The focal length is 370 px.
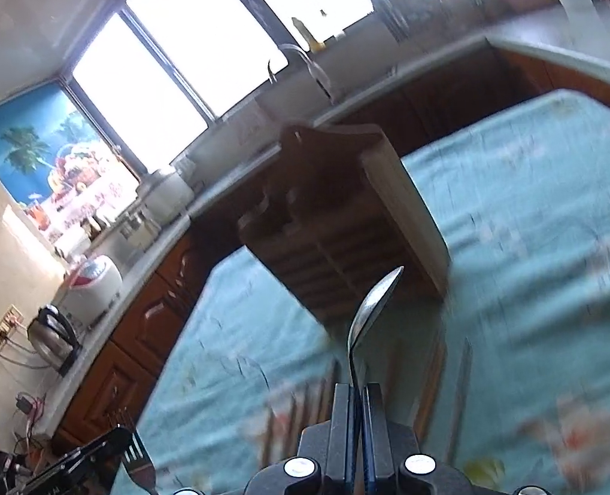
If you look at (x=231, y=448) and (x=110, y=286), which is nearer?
(x=231, y=448)

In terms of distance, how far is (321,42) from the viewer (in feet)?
5.261

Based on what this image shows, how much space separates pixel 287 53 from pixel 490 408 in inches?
71.95

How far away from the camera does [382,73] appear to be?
4.657 feet

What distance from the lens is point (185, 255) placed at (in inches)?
60.45

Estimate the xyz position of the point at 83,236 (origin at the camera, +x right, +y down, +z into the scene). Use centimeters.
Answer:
(-119.1, -9.9, 172.5)

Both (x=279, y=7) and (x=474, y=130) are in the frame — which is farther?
(x=279, y=7)

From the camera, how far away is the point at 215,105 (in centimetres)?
209.1

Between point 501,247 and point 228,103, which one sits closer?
point 501,247

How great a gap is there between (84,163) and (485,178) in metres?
2.370

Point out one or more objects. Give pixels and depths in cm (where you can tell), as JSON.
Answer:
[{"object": "spoon", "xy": [372, 307]}, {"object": "kettle", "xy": [51, 333], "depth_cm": 105.9}]

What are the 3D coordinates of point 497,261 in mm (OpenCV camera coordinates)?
(164, 9, 285)

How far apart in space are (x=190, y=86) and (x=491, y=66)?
5.592 ft

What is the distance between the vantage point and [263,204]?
363 mm

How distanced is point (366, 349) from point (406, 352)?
0.042 metres

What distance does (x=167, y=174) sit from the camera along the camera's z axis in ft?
6.324

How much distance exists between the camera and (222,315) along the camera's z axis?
0.582m

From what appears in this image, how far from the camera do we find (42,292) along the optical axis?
1376 millimetres
